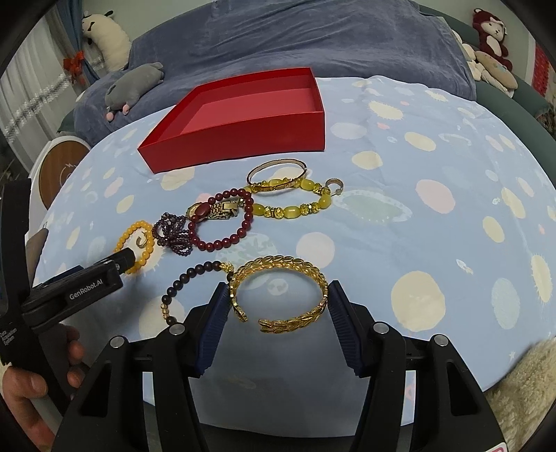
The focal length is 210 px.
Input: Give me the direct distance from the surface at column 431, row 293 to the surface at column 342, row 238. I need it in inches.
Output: Roughly 3.4 inches.
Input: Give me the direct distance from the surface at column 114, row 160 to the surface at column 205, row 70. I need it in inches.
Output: Roughly 36.2 inches.
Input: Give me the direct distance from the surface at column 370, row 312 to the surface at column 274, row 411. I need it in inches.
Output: Roughly 3.7 inches.
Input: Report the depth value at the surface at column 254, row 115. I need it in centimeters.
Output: I'd estimate 31.1 centimeters.
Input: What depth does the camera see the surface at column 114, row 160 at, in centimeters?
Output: 34.8 centimeters.
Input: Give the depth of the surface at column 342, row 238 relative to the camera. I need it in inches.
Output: About 6.5 inches from the camera.
